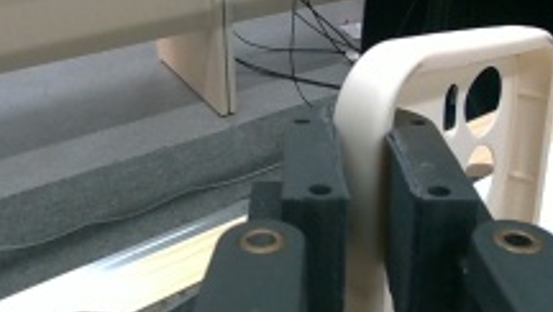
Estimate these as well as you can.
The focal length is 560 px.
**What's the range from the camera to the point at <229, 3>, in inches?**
65.5 in

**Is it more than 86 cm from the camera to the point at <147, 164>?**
yes

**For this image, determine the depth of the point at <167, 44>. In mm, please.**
2117 mm

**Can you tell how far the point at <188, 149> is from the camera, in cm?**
174.0 cm

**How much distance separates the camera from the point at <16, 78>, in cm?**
216.0 cm

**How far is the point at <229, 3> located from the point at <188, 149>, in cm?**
46.4 cm

